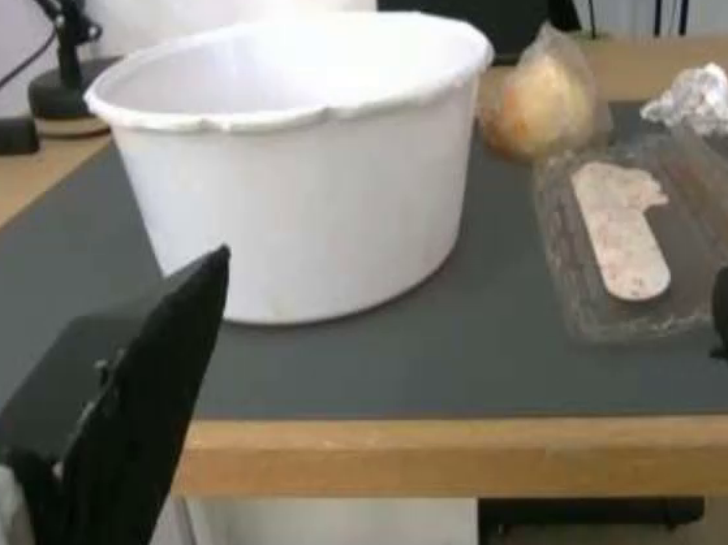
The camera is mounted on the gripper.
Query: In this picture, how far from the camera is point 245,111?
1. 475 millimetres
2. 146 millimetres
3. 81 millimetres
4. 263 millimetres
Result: 1
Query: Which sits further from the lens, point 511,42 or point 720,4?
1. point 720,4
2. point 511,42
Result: 1
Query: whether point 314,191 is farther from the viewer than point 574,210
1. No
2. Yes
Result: 1
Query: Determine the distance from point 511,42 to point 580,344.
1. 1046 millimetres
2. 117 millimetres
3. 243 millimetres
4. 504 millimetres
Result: 4
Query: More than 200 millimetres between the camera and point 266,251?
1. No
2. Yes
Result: 2
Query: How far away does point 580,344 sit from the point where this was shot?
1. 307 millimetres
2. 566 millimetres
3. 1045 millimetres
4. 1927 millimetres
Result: 1
